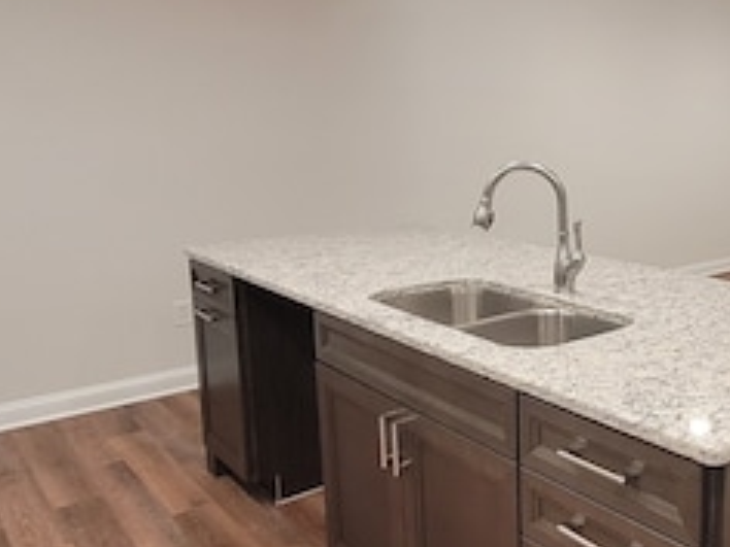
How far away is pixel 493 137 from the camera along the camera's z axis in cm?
505

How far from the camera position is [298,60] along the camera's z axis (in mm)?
4338

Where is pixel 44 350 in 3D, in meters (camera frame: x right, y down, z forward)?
(-1.36, 0.35, 4.02)

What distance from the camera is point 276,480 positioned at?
2982 mm

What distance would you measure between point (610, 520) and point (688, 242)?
210 inches

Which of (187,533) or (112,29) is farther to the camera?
(112,29)

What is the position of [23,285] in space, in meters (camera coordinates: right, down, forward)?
(-1.41, 0.06, 3.94)

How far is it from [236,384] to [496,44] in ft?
9.83

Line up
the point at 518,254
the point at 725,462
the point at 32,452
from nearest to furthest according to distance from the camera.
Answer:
1. the point at 725,462
2. the point at 518,254
3. the point at 32,452

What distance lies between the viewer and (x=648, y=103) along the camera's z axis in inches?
226

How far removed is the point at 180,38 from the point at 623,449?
3.28 metres

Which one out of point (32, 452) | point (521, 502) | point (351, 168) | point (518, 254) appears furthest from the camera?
point (351, 168)

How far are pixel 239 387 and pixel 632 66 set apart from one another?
13.3 feet

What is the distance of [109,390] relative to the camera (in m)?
4.15

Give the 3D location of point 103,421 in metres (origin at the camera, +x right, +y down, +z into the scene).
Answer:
(-1.11, 0.67, 3.98)

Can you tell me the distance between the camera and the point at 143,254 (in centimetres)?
414

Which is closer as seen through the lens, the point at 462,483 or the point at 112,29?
the point at 462,483

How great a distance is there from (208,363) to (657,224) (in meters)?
4.04

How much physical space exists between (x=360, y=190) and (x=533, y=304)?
2.50 m

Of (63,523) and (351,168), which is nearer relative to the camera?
(63,523)

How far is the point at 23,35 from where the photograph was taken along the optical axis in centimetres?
377

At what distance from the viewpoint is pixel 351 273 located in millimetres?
2586

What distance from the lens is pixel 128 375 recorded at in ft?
13.8
